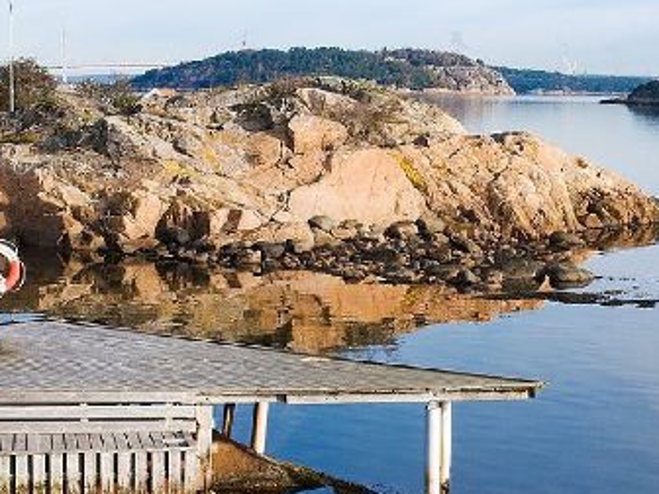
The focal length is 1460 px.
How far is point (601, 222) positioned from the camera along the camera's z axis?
71.4 metres

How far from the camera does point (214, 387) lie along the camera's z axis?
22946mm

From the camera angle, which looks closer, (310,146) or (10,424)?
(10,424)

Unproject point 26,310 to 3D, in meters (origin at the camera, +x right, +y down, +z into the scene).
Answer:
(-9.55, 2.01, 46.14)

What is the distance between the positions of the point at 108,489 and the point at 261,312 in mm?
23591

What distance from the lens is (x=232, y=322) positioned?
43.9 m

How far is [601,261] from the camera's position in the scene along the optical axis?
59.4 m

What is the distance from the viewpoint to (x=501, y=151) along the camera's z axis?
70436 millimetres

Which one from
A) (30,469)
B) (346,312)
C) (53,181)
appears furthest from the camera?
(53,181)

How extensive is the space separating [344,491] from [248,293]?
2488 centimetres

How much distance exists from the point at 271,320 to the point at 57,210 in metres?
19.9

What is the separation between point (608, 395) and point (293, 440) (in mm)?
8427

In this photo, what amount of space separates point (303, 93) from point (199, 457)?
52.3 metres

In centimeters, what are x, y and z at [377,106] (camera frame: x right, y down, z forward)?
(245, -713, 7488)

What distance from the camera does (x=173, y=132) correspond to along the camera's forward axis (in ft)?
222

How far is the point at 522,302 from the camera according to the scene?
4764 centimetres

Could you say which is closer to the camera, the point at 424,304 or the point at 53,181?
the point at 424,304

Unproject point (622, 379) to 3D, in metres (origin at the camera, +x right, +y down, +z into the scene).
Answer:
(7.04, 3.17, 35.00)

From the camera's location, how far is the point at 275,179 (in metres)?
64.8

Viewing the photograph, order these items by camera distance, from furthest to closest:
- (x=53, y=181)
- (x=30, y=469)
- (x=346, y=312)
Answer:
1. (x=53, y=181)
2. (x=346, y=312)
3. (x=30, y=469)

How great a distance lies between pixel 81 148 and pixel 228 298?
2209 cm

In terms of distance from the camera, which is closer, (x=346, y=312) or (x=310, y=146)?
(x=346, y=312)

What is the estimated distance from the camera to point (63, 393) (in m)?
22.2
